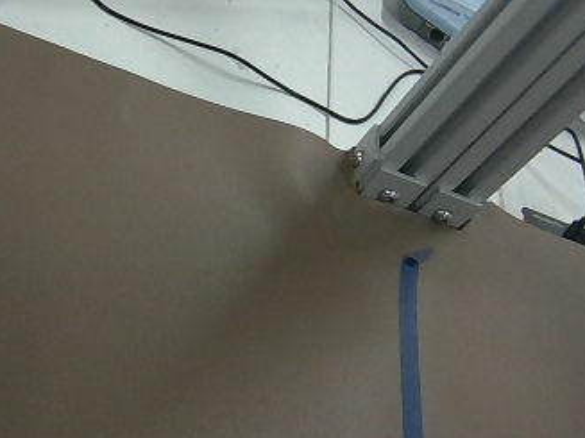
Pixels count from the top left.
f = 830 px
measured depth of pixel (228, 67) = 62.3 centimetres.
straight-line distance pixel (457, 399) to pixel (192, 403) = 13.2 centimetres.
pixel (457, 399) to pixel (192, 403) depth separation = 6.6 centimetres.
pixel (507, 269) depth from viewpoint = 46.1 centimetres.
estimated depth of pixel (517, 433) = 39.9 centimetres.
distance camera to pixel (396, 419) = 37.1 centimetres.
